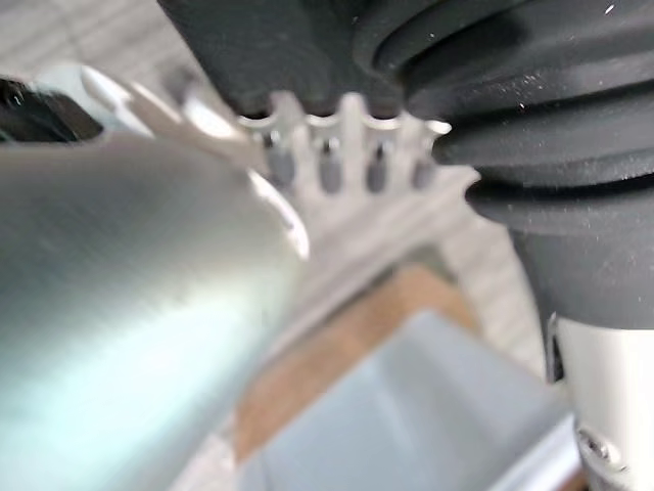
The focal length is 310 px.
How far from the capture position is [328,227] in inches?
25.20

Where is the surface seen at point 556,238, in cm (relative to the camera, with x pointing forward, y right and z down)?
(5.9, 4.1, -0.3)

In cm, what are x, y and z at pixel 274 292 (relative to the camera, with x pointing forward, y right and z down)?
(10.7, -2.2, 1.3)

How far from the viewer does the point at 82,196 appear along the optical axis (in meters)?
0.078

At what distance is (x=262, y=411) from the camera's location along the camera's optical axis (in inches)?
24.91

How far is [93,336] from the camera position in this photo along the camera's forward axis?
69 mm

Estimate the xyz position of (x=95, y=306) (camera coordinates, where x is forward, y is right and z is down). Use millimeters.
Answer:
(70, -55, 12)

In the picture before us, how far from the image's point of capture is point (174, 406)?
0.272 feet

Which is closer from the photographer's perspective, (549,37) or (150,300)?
(549,37)

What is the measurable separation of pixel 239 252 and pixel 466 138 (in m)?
0.071

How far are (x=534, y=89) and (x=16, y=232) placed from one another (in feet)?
0.334

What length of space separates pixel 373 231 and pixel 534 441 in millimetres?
446

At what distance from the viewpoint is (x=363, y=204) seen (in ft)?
2.120

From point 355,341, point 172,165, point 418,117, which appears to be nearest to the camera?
point 418,117

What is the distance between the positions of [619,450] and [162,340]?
14.0 cm

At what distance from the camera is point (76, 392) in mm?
67

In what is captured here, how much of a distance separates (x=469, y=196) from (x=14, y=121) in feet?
0.783

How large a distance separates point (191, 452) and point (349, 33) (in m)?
0.123

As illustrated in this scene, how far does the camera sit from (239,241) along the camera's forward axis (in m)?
0.099

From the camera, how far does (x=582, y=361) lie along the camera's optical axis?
2.79 inches

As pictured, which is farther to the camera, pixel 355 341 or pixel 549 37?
pixel 355 341

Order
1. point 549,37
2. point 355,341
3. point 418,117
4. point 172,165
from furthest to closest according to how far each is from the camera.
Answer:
point 355,341
point 172,165
point 418,117
point 549,37

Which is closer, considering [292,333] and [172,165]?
[172,165]
